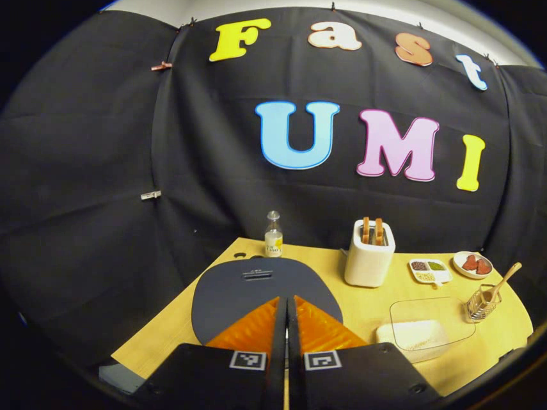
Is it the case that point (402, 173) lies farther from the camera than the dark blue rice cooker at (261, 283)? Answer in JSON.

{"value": true}

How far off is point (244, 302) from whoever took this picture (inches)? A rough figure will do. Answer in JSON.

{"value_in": 10}

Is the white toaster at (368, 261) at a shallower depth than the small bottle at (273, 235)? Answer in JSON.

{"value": true}

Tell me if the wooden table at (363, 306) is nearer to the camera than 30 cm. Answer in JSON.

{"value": false}

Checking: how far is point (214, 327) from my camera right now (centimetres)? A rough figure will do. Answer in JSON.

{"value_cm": 21}

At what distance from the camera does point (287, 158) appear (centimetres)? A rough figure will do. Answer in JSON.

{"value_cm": 78}

